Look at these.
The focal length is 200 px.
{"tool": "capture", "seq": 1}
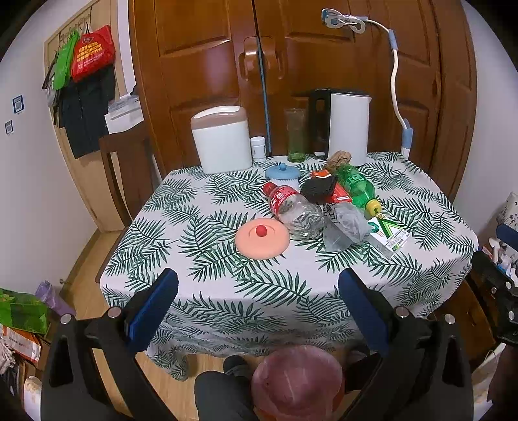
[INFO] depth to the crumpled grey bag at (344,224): 0.268m
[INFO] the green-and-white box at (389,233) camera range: 0.282m
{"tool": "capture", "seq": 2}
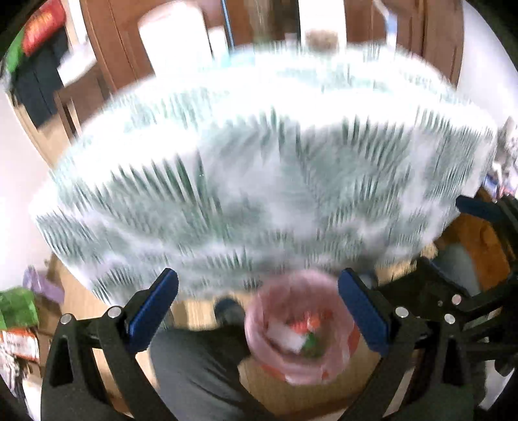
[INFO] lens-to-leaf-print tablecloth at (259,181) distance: 0.174m
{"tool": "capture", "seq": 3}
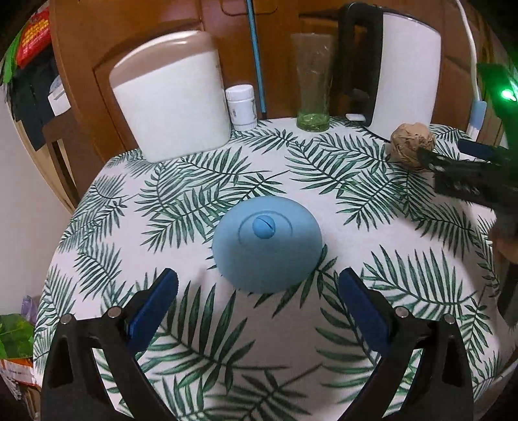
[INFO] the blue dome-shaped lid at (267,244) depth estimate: 0.154m
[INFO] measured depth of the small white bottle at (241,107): 0.274m
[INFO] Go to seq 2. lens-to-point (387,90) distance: 0.150m
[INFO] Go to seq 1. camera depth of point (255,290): 0.263m
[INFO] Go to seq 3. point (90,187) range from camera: 0.282m
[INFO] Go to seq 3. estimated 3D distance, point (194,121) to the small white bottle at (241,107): 0.079m
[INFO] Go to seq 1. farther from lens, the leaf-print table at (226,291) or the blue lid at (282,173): The blue lid
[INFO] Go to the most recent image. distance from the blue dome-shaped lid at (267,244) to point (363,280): 0.083m
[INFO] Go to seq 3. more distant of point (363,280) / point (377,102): Point (377,102)
